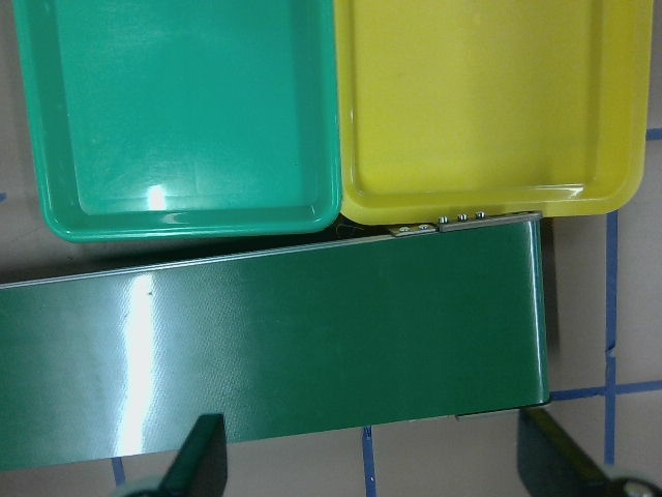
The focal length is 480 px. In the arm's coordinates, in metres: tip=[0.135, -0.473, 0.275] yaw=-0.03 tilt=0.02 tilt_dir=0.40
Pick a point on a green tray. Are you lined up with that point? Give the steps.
Green tray: at (182, 116)
Where the gripper would land: (345, 294)
Gap right in the image: about -0.133 m
Gap up in the image: about 0.146 m
Image right, in the arm's axes = (cos(yaw), sin(yaw)) = (cos(-0.03), sin(-0.03)) = (1.000, -0.030)
Image up, in the arm's axes = (-sin(yaw), cos(yaw)) = (0.030, 1.000)
Move = gap right * image right + gap up * image up = -0.133 * (1.000, -0.030) + 0.146 * (0.030, 1.000) = (-0.129, 0.150) m
New position = tip + move = (0.135, -0.473) + (-0.129, 0.150) = (0.006, -0.323) m
Length of the move = sqrt((-0.129)^2 + 0.150^2) = 0.198 m
Lined up (within 0.02 m)? 0.198 >= 0.02, so no
